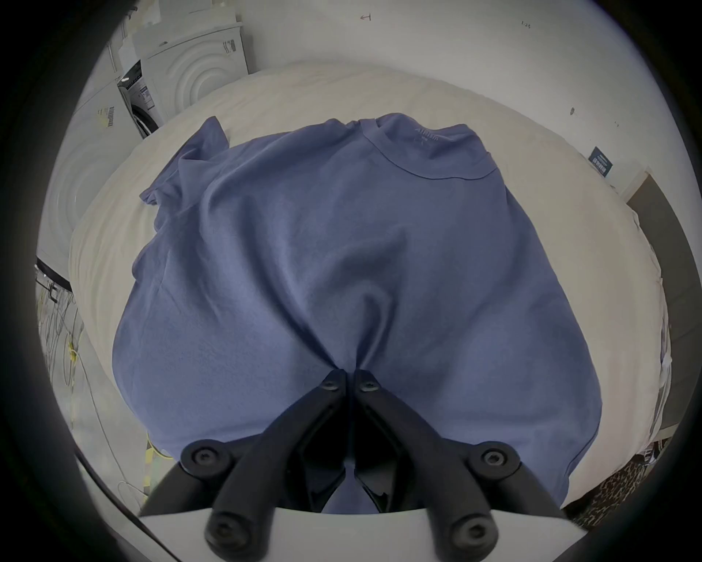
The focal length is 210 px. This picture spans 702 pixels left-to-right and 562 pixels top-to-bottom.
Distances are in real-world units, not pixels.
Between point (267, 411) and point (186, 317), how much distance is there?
9.4cm

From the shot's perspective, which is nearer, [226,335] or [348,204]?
[226,335]

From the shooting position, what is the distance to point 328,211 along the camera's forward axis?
15.8 centimetres

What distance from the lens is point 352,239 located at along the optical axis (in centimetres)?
14.8

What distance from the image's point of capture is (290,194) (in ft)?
0.544

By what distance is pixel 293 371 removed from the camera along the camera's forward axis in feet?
0.377

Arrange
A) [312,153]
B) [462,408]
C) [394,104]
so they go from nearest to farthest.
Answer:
[462,408] → [312,153] → [394,104]

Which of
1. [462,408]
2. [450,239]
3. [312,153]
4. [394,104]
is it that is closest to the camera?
[462,408]

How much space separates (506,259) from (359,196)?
14.2cm

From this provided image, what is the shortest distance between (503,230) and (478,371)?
0.430ft

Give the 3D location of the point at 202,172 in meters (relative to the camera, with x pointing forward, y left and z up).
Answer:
(0.174, 0.169, 0.124)

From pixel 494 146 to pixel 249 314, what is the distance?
1.278 feet

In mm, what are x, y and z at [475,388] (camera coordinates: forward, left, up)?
(115, -85, -74)

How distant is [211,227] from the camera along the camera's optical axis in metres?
0.149

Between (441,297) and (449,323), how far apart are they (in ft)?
0.063

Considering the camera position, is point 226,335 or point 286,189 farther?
point 286,189

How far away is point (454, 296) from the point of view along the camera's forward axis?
13.8 centimetres

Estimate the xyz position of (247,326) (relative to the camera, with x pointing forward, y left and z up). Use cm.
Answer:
(12.6, 7.0, -3.0)

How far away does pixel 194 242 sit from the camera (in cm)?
14.9

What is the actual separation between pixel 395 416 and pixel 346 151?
0.220m

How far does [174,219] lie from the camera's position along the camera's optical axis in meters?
0.151

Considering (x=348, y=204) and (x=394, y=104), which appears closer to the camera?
(x=348, y=204)

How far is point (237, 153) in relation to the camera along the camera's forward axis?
0.181 meters
